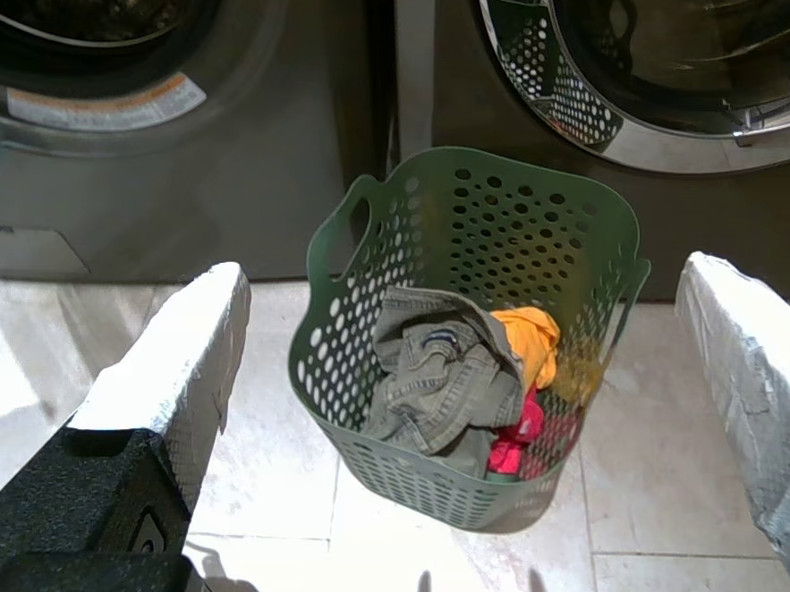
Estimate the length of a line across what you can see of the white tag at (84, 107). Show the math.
Actual size ≈ 25.1 cm
Opposite edges: (11, 115), (206, 96)
Apparent size = sqrt((206 - 11)^2 + (115 - 96)^2) = 196 px
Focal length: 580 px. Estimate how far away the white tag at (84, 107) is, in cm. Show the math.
Distance from the camera = focal length * actual size / apparent size = 580 * 25.1 / 196 = 74.3 cm
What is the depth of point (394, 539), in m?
0.745
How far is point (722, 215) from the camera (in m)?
0.771
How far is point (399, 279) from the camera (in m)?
0.773
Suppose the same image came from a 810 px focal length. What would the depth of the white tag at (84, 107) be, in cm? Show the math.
Distance from the camera = focal length * actual size / apparent size = 810 * 25.1 / 196 = 103.7 cm
